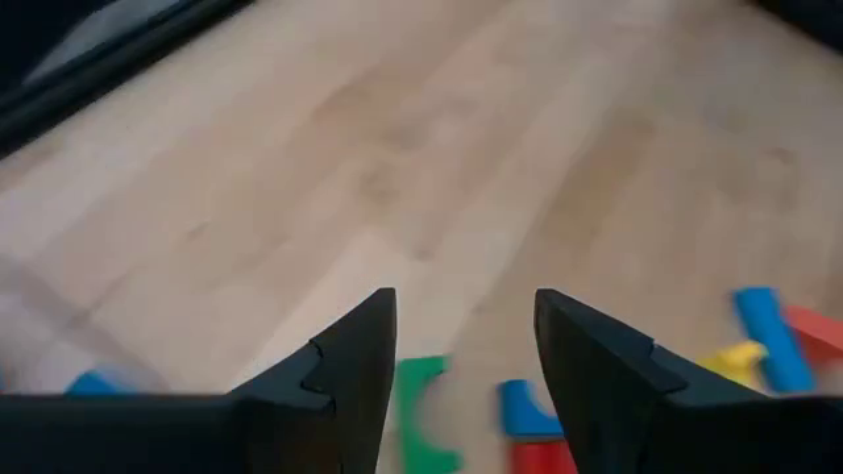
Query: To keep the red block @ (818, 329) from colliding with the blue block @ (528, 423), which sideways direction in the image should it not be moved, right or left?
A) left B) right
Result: A)
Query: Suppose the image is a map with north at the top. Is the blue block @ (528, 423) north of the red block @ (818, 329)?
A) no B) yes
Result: A)
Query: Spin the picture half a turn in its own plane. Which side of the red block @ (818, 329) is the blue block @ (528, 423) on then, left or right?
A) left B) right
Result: B)
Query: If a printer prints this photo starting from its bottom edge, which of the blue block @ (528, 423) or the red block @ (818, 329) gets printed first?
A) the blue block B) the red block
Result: A)
